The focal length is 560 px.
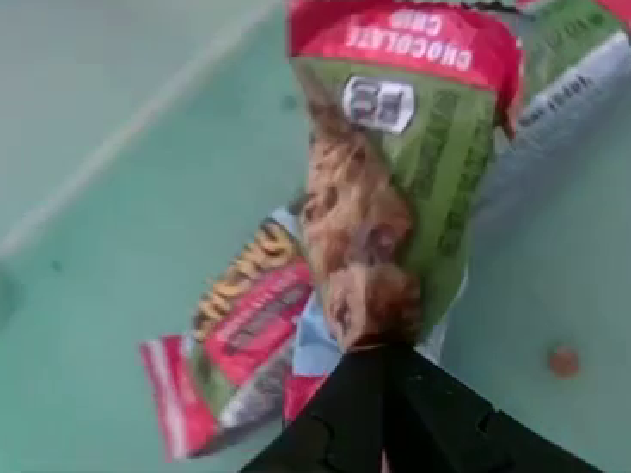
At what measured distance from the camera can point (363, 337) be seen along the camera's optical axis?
0.315 ft

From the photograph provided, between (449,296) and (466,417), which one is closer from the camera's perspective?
(466,417)

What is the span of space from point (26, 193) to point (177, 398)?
9.5cm

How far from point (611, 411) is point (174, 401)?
0.095 meters

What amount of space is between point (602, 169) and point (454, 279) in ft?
0.160

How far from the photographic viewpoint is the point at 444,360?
0.130 m

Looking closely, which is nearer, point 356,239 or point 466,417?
point 466,417

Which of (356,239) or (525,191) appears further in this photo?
(525,191)

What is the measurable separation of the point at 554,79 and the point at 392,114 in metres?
0.034

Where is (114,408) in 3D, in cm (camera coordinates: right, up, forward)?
(-5.9, -5.1, 16.2)

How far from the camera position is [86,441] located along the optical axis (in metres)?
0.166

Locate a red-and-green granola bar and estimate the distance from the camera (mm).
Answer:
[401, 143], 92 mm

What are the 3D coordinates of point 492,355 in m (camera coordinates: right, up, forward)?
(0.041, -0.028, 0.127)

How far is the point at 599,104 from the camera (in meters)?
0.108

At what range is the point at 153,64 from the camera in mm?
153

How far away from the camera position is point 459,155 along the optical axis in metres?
0.091

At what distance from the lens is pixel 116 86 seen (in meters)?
0.157

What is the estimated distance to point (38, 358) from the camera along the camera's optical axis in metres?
0.171
